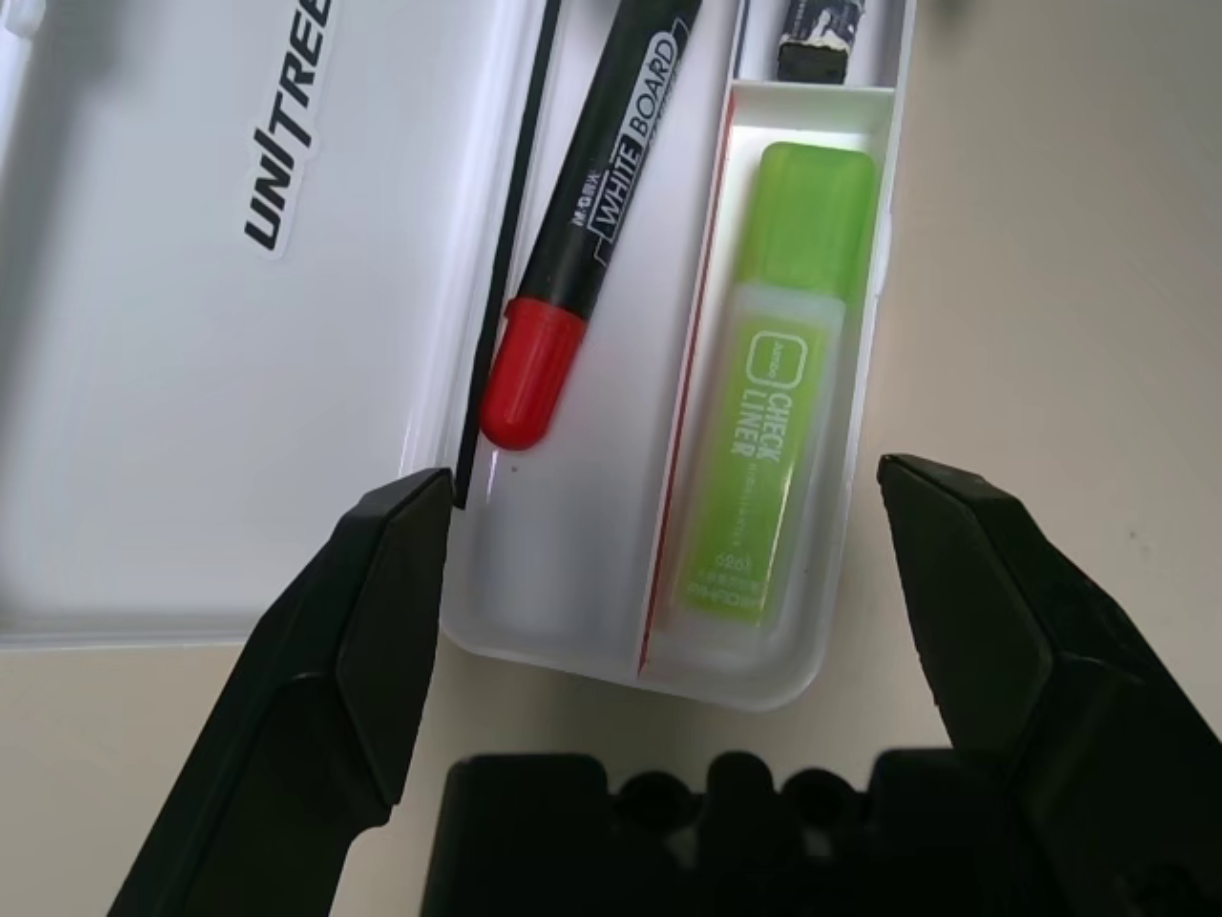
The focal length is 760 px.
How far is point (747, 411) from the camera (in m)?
0.16
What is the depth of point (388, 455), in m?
0.17
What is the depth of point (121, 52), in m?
0.12
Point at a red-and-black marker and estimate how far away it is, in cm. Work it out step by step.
Position in the image: (548, 310)
Opposite edges: (549, 204), (619, 230)
Size in pixels = √((619 − 549)² + (230 − 204)²) = 75 px
Actual size ≈ 1.7 cm
Depth = focal length × actual size / size in pixels = 760 × 1.7 / 75 = 17.2 cm
